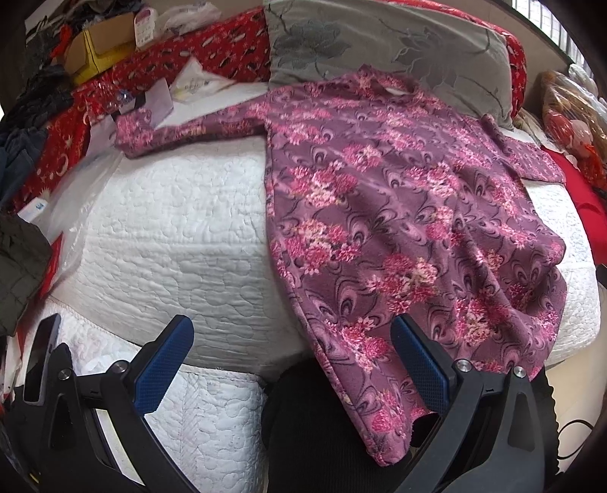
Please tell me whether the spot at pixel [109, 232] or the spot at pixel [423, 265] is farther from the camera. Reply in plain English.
Of the spot at pixel [109, 232] and the spot at pixel [423, 265], the more distant from the viewpoint is the spot at pixel [109, 232].
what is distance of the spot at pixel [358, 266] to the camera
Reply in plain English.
The depth of the spot at pixel [358, 266] is 197mm.
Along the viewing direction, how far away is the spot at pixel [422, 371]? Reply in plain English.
The spot at pixel [422, 371] has a depth from the camera of 70mm.
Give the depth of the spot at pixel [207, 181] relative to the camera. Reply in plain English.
The depth at the spot at pixel [207, 181] is 258mm.
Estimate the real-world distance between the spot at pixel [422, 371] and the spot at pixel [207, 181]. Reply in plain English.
The distance from the spot at pixel [422, 371] to the spot at pixel [207, 181] is 272mm.
